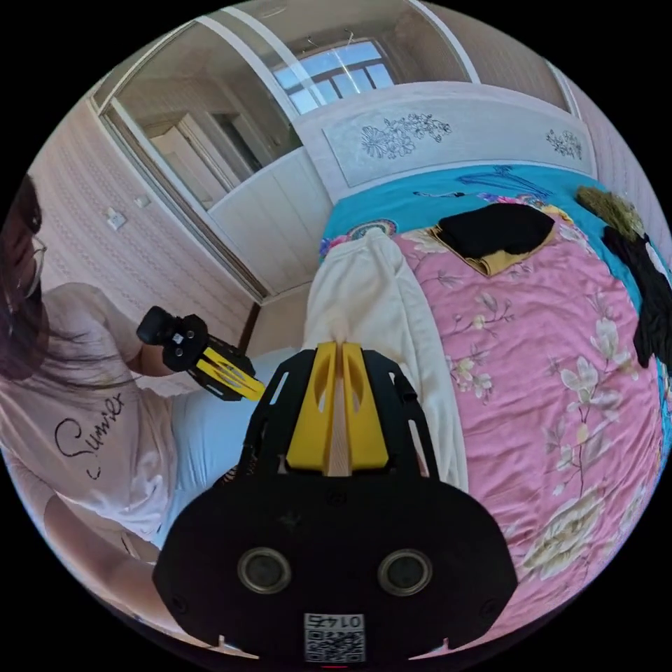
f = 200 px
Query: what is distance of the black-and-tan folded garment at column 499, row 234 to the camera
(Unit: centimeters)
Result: about 28.2 centimeters
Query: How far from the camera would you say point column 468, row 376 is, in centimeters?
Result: about 22.2 centimeters
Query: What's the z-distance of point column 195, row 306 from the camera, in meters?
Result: about 0.943 meters
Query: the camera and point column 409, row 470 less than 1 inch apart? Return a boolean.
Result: false
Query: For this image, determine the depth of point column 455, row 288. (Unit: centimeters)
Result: about 29.8 centimeters
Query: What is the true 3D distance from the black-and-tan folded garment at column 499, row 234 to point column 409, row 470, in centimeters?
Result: about 46.6 centimeters
